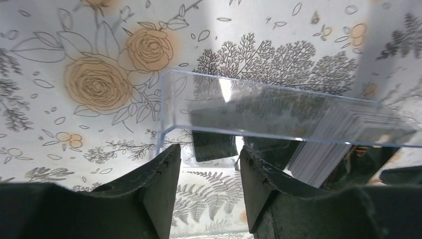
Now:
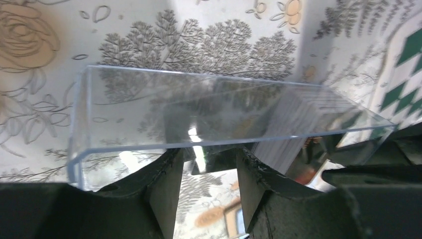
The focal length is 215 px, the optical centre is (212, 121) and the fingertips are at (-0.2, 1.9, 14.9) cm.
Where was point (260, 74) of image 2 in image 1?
[319, 88]
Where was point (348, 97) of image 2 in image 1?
[413, 118]
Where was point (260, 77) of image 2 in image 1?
[318, 90]
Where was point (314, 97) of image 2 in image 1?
[362, 111]
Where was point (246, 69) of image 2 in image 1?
[306, 82]
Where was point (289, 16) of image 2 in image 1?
[353, 38]
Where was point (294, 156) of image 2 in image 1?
[334, 165]
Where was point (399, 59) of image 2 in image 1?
out of view
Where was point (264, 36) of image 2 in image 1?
[327, 55]
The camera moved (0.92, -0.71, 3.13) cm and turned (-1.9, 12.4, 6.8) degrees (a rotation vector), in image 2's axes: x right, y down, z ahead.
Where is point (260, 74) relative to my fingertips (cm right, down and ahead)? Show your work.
In image 1: (319, 88)
Lens distortion: small
With the camera's turn undone = (319, 88) rotated by (1.9, -12.4, -6.8) degrees = (262, 74)
Disparity in x = 262 - 260 = 2 px, too small to triangulate
Depth ~ 15.3 cm
Right of the camera = (x - centre x) * depth / focal length = (260 - 212) * 15.3 / 215 = 3.4 cm
Down from the camera = (y - centre y) * depth / focal length = (74 - 121) * 15.3 / 215 = -3.3 cm
Offset = (right, down, depth) - fingertips = (3.4, -3.3, 15.3) - (-0.2, 1.9, 14.9) = (3.6, -5.2, 0.4) cm
Would closing now pinch that exact spot? no
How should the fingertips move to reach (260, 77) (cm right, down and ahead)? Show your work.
In image 1: (318, 90)
Lens distortion: small
With the camera's turn undone = (318, 90) rotated by (1.9, -12.4, -6.8) degrees = (261, 76)
Disparity in x = 261 - 260 = 1 px, too small to triangulate
Depth ~ 15.4 cm
Right of the camera = (x - centre x) * depth / focal length = (260 - 212) * 15.4 / 215 = 3.4 cm
Down from the camera = (y - centre y) * depth / focal length = (77 - 121) * 15.4 / 215 = -3.2 cm
Offset = (right, down, depth) - fingertips = (3.4, -3.2, 15.4) - (-0.2, 1.9, 14.9) = (3.6, -5.1, 0.5) cm
Would closing now pinch that exact spot? no
